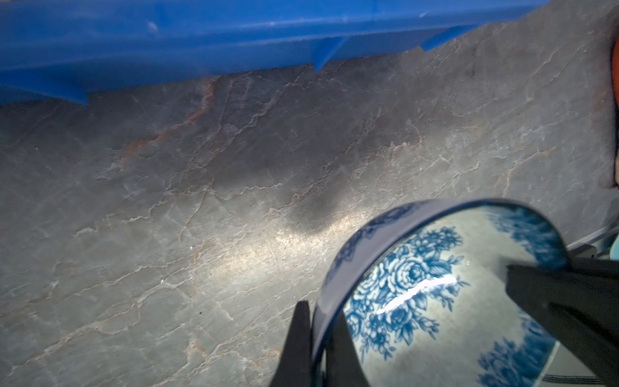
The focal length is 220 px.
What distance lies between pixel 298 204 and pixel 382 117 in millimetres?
106

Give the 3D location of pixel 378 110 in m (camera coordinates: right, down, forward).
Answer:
(0.059, -0.068, 0.198)

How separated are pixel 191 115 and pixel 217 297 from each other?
0.14 m

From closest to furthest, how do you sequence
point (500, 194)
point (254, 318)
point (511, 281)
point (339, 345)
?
point (339, 345) → point (511, 281) → point (254, 318) → point (500, 194)

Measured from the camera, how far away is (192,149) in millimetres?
165

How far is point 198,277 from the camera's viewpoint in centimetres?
18.4

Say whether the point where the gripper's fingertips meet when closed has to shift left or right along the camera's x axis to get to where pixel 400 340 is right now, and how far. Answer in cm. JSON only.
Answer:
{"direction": "right", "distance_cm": 5.3}

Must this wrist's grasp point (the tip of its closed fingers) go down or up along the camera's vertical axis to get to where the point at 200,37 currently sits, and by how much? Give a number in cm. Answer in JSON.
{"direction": "up", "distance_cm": 9.9}

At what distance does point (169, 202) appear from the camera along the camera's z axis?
6.61 inches

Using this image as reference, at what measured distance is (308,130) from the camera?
18.5cm

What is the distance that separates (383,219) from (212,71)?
14.2 centimetres

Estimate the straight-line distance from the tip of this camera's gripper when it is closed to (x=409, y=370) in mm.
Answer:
78

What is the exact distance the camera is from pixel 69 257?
0.16 m

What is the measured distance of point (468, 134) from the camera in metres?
0.23

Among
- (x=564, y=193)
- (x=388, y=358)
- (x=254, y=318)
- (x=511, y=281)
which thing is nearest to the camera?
(x=511, y=281)

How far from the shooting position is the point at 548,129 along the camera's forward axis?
0.26 metres

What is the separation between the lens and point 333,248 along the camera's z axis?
0.21 metres

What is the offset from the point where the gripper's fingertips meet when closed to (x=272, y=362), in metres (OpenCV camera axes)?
(-0.041, 0.110, 0.124)

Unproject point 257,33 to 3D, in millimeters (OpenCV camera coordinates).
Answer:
(-20, -53, 79)

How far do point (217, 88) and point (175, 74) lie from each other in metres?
0.03

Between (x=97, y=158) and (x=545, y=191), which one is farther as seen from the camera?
(x=545, y=191)

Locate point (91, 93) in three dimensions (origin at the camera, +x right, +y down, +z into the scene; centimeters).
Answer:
(-14.7, -6.0, 14.4)

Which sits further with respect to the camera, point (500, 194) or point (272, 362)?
point (500, 194)

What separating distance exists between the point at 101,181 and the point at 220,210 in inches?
3.18

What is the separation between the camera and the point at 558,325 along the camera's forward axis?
0.298ft

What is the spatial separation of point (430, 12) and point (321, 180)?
0.13 meters

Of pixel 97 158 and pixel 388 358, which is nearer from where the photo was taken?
pixel 388 358
